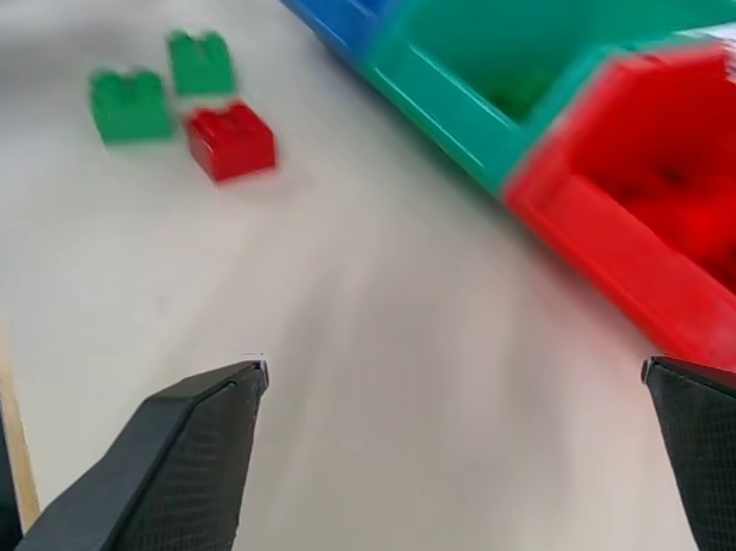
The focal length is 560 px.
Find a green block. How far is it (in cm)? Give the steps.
Location: (198, 59)
Edge pixels: (170, 64), (232, 61)
Apparent size = sqrt((232 - 170)**2 + (64 - 61)**2) = 62 px
Physical size ~ 3.2 cm
Distance from the camera = focal length * physical size / apparent size = 560 * 3.2 / 62 = 28.9 cm
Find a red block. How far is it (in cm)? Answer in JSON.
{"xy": [230, 142], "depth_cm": 25.0}
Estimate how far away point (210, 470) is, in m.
0.076
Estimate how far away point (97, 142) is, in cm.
27.6
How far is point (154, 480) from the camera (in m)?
0.062
